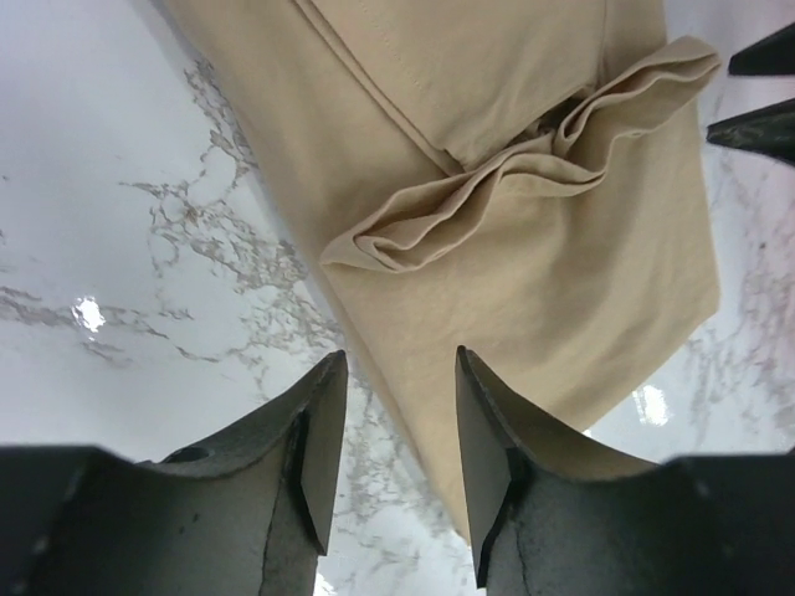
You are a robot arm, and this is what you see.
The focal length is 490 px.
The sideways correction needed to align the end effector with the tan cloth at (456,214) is 2.4 cm right.
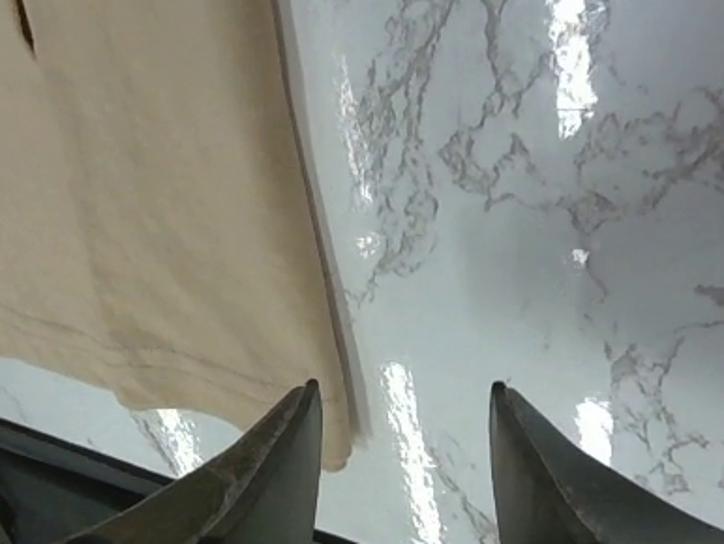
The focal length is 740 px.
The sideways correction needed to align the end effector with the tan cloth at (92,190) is 9.8 cm left.
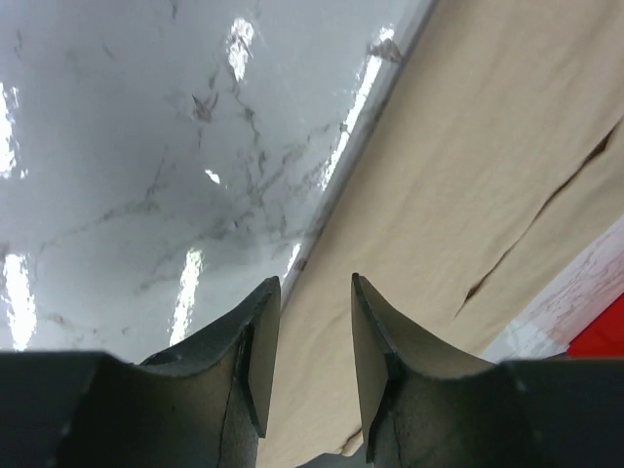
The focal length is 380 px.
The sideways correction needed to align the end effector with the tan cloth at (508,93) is 8.2 cm right.
